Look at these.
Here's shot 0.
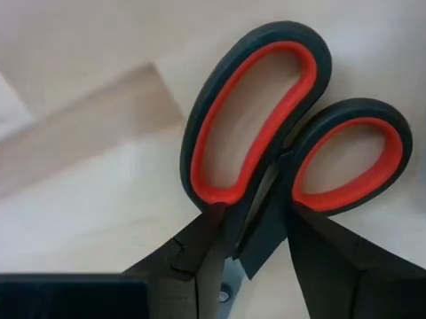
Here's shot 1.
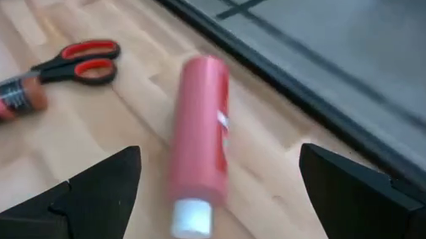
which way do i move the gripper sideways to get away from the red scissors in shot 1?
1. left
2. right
2.
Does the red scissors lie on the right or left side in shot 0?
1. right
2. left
1.
